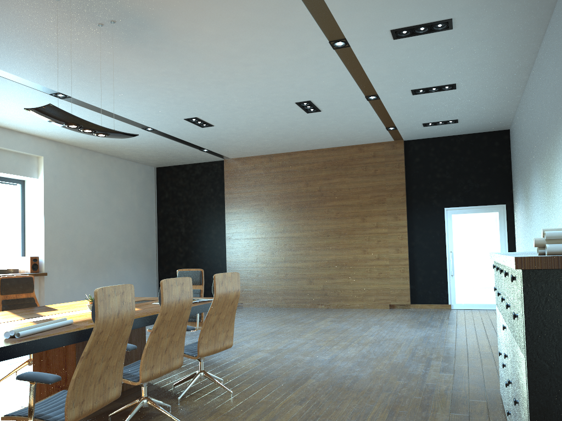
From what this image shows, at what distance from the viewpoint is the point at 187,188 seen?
1273 cm

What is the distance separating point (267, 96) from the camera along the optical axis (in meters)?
7.48

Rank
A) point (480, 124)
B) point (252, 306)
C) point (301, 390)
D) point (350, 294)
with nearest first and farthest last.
point (301, 390)
point (480, 124)
point (350, 294)
point (252, 306)

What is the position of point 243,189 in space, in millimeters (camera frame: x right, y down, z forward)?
(-917, -1079, 12034)

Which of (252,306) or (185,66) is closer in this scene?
(185,66)

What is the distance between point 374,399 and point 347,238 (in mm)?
7057

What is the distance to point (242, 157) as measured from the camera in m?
12.1

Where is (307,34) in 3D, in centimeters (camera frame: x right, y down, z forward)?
(29, -221, 541)

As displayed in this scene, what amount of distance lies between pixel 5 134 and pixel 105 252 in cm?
338

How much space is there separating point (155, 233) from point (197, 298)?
7.81 m

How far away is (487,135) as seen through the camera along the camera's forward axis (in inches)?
401

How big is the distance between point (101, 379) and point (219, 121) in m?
6.60

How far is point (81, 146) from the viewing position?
10.4 metres

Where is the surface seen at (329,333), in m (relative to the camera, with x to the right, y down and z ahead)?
(0.76, 1.59, 7.73)

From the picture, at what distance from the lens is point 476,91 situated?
7.54 m

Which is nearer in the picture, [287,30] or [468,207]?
[287,30]

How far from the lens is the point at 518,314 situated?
2370 mm

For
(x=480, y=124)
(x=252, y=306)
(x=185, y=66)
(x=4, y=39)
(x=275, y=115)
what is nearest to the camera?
(x=4, y=39)

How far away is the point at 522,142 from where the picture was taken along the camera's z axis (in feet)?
26.4

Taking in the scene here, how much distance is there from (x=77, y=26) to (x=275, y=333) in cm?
511

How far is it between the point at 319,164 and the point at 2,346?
30.3ft

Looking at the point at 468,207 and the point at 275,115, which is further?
the point at 468,207

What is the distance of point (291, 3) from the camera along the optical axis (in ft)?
15.5
